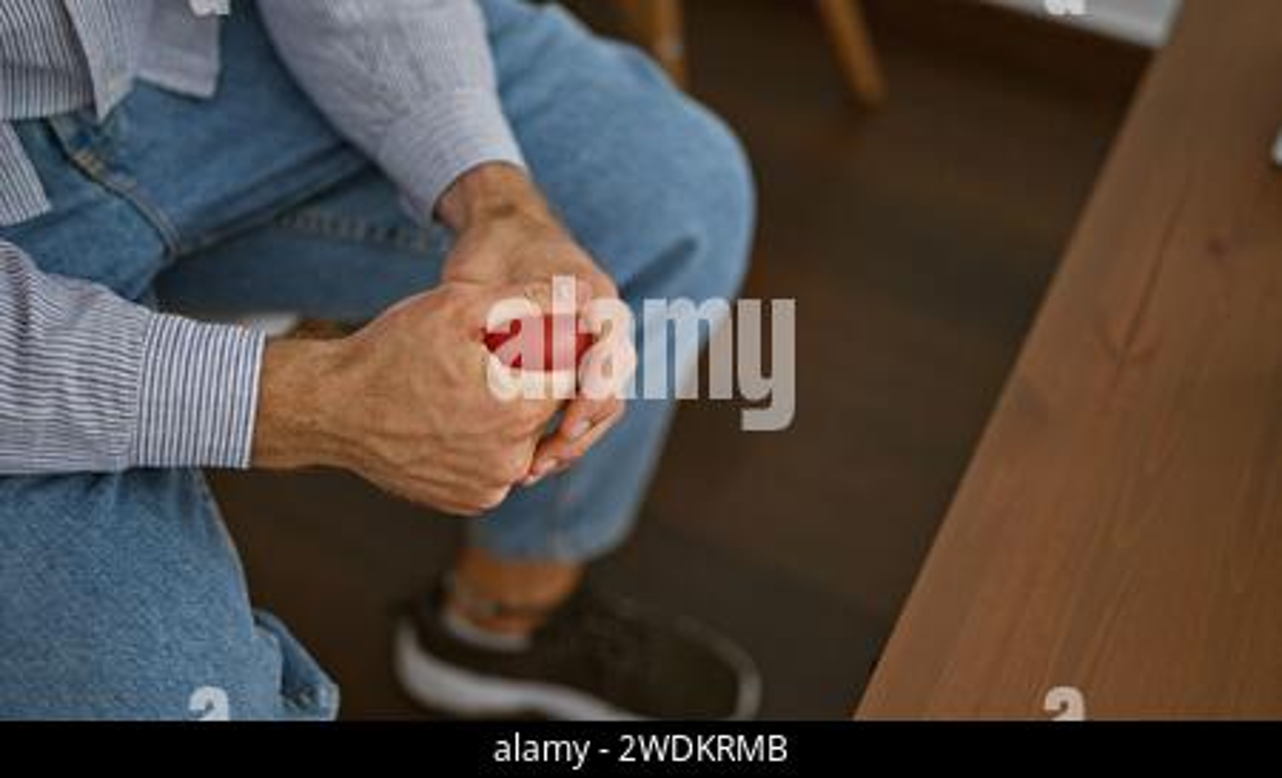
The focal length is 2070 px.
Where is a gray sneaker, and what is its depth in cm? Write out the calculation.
Location: (576, 665)
Endpoints: (394, 659), (759, 676)
Size in pixels = sqrt((759 - 394)^2 + (676 - 659)^2) = 365 px
Physical size ≈ 29.7 cm
Distance = focal length * physical size / size in pixels = 2070 * 29.7 / 365 = 168.4 cm
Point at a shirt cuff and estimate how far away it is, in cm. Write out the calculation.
Location: (197, 394)
Endpoints: (183, 465), (209, 326)
Size in pixels = sqrt((209 - 183)^2 + (465 - 326)^2) = 141 px
Physical size ≈ 8.0 cm
Distance = focal length * physical size / size in pixels = 2070 * 8.0 / 141 = 117.4 cm
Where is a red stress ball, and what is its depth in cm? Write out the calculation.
Location: (539, 343)
Endpoints: (485, 343), (591, 343)
Size in pixels = 591 - 485 = 106 px
Physical size ≈ 6.0 cm
Distance = focal length * physical size / size in pixels = 2070 * 6.0 / 106 = 117.2 cm
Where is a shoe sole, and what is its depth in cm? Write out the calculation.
Location: (531, 693)
Endpoints: (397, 676), (759, 693)
Size in pixels = sqrt((759 - 397)^2 + (693 - 676)^2) = 362 px
Physical size ≈ 29.5 cm
Distance = focal length * physical size / size in pixels = 2070 * 29.5 / 362 = 168.7 cm
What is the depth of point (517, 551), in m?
1.59
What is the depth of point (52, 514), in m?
1.16
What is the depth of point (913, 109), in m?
2.26
